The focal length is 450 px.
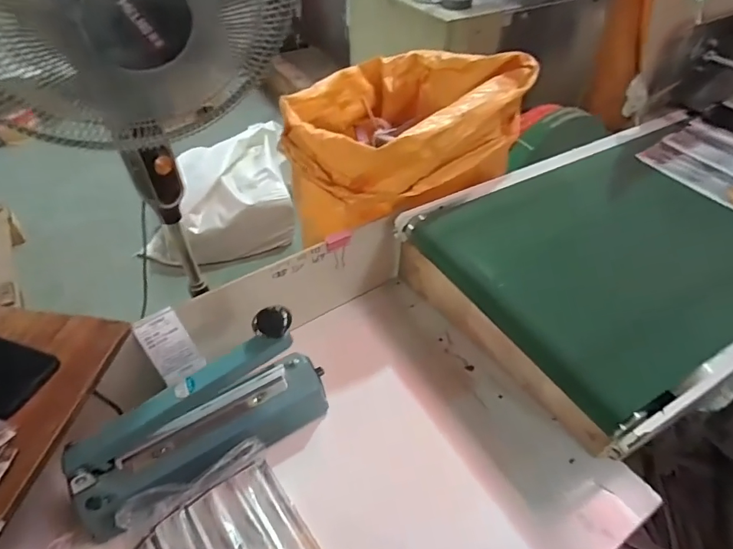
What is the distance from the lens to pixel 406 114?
989mm

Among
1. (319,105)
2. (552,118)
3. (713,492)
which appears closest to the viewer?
(319,105)

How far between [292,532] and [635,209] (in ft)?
2.245

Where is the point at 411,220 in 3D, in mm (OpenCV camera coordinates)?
(69, -82, 702)

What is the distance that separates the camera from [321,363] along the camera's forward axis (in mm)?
687

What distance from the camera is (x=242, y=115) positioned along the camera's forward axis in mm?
2284

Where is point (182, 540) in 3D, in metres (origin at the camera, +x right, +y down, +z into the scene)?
(-0.196, 0.284, 0.461)

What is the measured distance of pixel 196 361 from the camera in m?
0.585

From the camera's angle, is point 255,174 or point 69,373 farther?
point 255,174

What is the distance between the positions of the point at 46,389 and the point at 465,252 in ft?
2.020

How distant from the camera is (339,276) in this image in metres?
0.719

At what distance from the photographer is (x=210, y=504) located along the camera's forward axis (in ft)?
1.582

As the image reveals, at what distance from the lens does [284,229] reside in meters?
1.577

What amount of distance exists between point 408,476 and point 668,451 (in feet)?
2.640

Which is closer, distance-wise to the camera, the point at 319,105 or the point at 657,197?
the point at 657,197

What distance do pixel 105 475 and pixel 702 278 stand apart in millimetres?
847

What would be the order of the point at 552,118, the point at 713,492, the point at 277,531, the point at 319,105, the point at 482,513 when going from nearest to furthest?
the point at 277,531
the point at 482,513
the point at 319,105
the point at 713,492
the point at 552,118

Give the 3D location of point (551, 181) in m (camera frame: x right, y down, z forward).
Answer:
(0.309, -0.153, 0.763)

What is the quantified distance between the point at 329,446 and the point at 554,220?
51.1 centimetres

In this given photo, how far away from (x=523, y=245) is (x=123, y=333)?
61.3cm

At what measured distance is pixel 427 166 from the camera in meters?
0.689

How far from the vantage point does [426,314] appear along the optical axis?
0.752 meters

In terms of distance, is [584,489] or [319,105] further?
[319,105]
